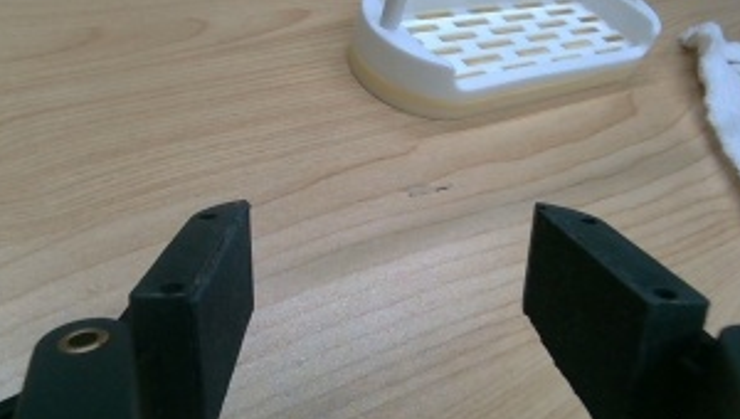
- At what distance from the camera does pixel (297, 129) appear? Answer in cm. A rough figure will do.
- I'd estimate 19 cm.
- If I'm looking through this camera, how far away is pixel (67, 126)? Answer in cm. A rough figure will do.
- About 17 cm.
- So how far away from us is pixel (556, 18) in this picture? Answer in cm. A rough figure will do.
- The camera is 28 cm from pixel (556, 18).
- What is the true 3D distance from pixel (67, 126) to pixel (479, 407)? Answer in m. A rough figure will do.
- I get 0.15 m.
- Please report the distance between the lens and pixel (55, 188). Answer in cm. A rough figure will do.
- The camera is 15 cm from pixel (55, 188).
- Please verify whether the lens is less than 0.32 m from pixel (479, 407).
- Yes.
